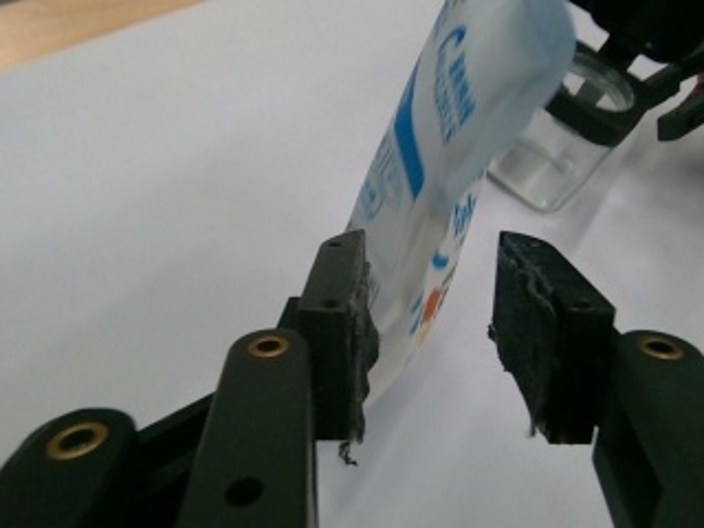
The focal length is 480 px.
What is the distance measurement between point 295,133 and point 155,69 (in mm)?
101

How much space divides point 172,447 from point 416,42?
1.368 feet

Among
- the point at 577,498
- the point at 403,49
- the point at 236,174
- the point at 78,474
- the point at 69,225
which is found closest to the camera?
the point at 78,474

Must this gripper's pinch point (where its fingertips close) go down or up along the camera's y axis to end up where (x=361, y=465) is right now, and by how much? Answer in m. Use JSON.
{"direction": "down", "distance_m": 0.078}

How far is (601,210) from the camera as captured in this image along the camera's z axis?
33.9 cm

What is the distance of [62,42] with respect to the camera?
0.342m

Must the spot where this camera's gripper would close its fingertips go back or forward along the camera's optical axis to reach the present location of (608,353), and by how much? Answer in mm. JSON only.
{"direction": "back", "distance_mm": 38}

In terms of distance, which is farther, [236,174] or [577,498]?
[236,174]

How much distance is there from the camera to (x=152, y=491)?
6.3 cm

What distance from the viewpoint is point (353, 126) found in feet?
1.080

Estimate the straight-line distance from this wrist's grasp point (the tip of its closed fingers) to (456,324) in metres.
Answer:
0.148

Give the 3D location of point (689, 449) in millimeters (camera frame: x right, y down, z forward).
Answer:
(38, 21, 51)

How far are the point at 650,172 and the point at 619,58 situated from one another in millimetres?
124

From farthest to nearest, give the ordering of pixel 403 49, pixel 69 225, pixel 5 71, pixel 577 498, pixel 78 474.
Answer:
pixel 403 49
pixel 5 71
pixel 69 225
pixel 577 498
pixel 78 474

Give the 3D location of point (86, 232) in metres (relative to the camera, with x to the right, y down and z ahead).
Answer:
(-0.128, -0.015, 0.238)

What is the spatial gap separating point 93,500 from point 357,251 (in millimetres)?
61

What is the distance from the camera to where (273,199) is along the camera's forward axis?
27.7 centimetres

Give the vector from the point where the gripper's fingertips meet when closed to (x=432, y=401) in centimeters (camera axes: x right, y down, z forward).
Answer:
(2.0, 5.8, 11.1)

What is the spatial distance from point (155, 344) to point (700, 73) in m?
0.419

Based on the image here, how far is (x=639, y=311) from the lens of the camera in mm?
287

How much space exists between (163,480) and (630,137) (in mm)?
464

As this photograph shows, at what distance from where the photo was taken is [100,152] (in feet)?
0.879

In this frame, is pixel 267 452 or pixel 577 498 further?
pixel 577 498

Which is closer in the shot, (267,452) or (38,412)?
(267,452)

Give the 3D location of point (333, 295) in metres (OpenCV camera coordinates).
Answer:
(-0.003, 0.005, 0.080)

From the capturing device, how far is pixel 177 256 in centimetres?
24.1

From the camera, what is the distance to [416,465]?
204mm
